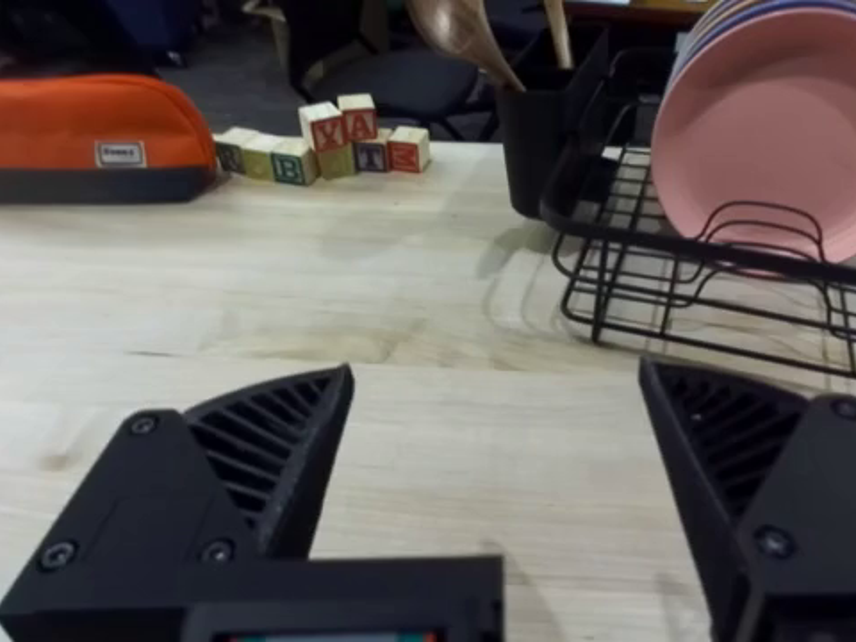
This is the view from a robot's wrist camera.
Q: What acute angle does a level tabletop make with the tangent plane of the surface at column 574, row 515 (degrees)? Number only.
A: 0
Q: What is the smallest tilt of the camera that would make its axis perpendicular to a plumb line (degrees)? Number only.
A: 41
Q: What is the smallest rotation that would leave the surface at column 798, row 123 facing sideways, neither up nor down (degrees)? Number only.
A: 19
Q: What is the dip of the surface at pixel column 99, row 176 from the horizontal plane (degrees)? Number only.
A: 82
